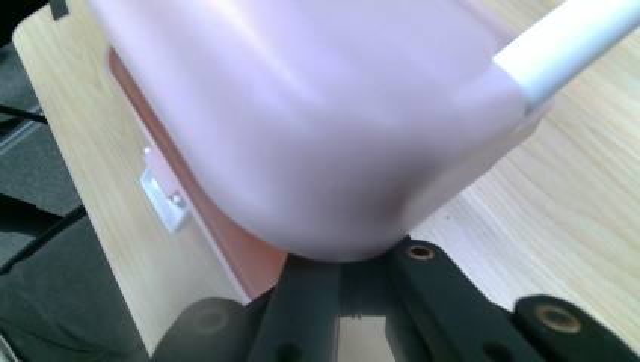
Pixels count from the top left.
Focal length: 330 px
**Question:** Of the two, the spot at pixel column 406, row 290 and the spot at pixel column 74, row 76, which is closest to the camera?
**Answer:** the spot at pixel column 406, row 290

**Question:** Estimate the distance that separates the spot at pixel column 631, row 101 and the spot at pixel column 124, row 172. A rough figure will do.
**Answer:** 472 millimetres

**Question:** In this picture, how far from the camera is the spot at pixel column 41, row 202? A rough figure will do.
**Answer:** 1055 millimetres

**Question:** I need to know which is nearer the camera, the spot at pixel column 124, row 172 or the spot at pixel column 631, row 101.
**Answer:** the spot at pixel column 631, row 101

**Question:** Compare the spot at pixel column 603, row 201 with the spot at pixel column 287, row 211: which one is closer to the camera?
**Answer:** the spot at pixel column 287, row 211

